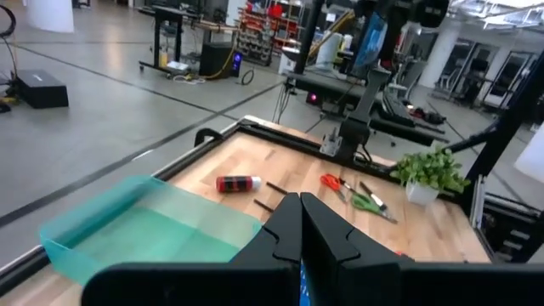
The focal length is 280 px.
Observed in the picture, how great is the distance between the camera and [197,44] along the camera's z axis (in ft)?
16.742

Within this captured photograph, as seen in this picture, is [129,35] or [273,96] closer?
[273,96]

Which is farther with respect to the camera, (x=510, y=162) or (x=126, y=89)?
(x=510, y=162)

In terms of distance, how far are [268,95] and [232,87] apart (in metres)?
0.623

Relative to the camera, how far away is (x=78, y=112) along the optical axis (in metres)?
2.710

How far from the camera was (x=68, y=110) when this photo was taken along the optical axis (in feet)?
8.898

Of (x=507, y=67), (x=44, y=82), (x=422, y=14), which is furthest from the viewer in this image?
(x=507, y=67)

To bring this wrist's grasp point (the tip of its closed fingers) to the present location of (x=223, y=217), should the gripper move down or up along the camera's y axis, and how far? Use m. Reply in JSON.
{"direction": "down", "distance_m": 0.087}

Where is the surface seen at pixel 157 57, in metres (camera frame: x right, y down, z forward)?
(-1.872, -1.575, 4.393)

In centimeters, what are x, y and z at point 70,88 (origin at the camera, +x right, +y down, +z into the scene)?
(-235.9, -77.4, 316.1)

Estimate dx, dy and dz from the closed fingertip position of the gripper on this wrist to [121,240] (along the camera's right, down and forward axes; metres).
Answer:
(-0.255, 0.117, 0.330)

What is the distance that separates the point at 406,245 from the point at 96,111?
10.287 ft

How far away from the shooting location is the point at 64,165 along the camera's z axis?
1.984 m

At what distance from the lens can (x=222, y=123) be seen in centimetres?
326.6

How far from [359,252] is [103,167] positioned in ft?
7.806

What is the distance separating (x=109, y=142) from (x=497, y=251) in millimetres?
2647

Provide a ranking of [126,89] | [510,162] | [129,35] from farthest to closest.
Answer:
1. [129,35]
2. [510,162]
3. [126,89]

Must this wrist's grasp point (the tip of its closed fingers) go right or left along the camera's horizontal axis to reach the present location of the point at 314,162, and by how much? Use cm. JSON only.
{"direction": "right", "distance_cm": 11.1}

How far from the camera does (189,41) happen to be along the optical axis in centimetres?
524.3

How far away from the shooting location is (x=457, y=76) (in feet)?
15.371

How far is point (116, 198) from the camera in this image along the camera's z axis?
1.516 feet

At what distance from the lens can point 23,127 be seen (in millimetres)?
2290

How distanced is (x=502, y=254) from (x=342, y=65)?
1074 mm

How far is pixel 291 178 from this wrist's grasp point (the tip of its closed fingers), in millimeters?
625

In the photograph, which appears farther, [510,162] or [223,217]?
[510,162]

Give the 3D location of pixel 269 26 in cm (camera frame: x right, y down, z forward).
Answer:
(-9.2, -261.1, 556.4)

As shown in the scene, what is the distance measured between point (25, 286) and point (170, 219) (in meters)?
0.206
